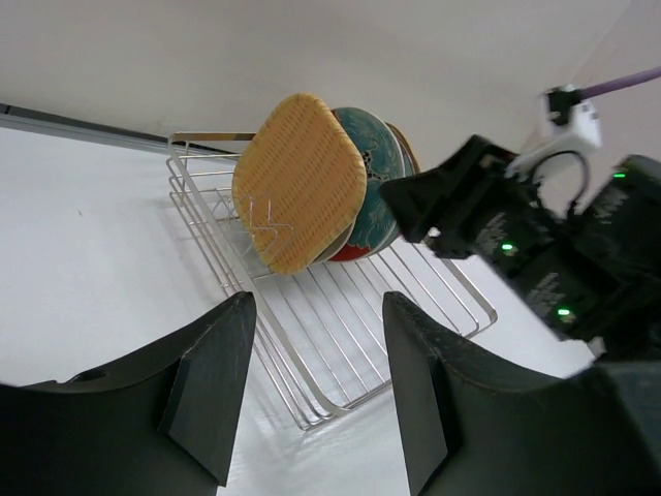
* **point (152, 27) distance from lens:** 55.4 cm
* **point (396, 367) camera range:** 11.9 cm
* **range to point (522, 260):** 28.0 cm
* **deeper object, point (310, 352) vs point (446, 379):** point (310, 352)
